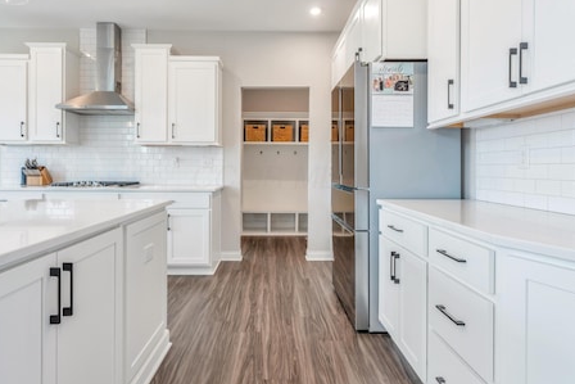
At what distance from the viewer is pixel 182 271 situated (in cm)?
363

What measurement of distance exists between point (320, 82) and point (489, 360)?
3.53 metres

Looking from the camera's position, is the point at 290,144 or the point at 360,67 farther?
the point at 290,144

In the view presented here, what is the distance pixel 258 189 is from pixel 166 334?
11.8 ft

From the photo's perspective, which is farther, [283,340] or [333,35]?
[333,35]

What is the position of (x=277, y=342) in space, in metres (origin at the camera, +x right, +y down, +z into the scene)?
(-0.07, 0.95, 2.22)

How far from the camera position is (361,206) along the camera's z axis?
90.4 inches

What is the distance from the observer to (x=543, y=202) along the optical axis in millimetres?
1690

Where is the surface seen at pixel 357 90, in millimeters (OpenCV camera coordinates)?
(459, -677, 2256)

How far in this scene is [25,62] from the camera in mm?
3611

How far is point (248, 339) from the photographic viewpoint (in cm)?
225

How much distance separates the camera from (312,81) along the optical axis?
4147mm

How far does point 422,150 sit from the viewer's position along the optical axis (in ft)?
7.33

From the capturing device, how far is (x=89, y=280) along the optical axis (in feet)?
3.93

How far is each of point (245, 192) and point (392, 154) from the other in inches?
142

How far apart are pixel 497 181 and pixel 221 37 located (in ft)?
11.2

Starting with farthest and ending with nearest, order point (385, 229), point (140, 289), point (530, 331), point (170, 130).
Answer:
point (170, 130), point (385, 229), point (140, 289), point (530, 331)

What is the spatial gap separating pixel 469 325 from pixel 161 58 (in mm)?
3718

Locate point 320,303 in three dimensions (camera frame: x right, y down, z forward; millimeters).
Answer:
(261, 910, 2864)

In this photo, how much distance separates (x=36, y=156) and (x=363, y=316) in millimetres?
4164

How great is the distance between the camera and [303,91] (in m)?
5.44

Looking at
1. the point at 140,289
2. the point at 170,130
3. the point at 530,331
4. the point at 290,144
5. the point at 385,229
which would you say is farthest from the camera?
the point at 290,144

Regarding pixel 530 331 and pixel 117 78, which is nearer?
pixel 530 331
